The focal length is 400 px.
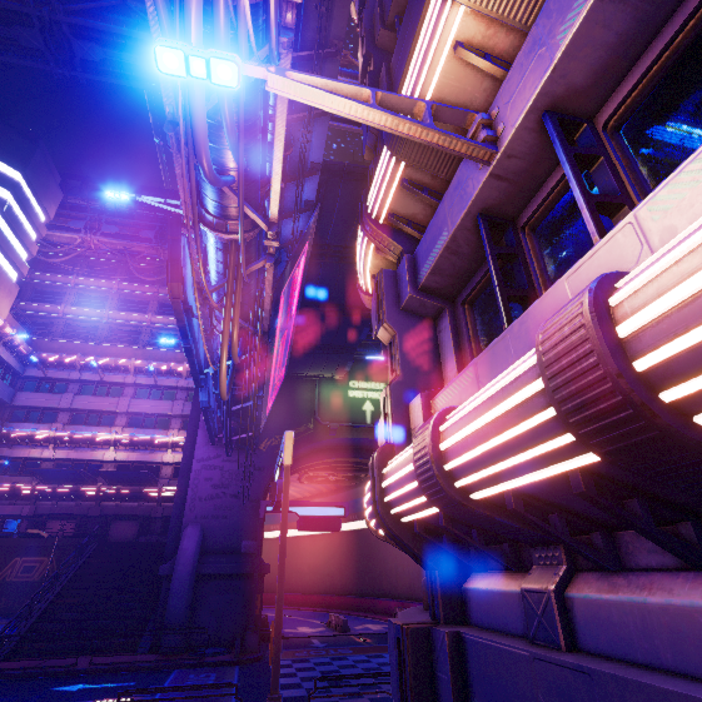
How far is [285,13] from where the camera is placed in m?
5.91

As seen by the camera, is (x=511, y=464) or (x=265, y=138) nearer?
(x=511, y=464)

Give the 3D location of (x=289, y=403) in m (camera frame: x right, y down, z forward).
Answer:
(-4.47, 3.83, 29.09)

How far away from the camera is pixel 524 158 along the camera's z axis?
388cm

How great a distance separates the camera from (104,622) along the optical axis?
2201 centimetres

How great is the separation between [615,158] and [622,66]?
0.68m

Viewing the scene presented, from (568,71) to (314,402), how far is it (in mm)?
27378

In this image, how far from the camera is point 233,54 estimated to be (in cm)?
363

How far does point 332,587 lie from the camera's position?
44.4 metres

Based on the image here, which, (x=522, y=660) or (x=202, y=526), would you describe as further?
(x=202, y=526)

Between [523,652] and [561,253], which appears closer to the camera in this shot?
[523,652]

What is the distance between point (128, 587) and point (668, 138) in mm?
32445

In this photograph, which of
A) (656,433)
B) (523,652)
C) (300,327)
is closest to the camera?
(656,433)

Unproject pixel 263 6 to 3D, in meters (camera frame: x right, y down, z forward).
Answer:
(-1.39, -5.46, 6.37)

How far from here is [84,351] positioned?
136 ft

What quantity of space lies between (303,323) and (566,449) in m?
20.5

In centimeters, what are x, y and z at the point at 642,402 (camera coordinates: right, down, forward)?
(115, 20, 159)

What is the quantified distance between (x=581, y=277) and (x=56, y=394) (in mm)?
46291

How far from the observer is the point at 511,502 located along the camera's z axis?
2.78 m

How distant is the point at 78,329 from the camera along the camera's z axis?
163 ft

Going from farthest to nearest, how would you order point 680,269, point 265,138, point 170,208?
point 170,208 → point 265,138 → point 680,269

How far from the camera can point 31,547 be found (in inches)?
1126

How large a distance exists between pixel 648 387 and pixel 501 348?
194 centimetres
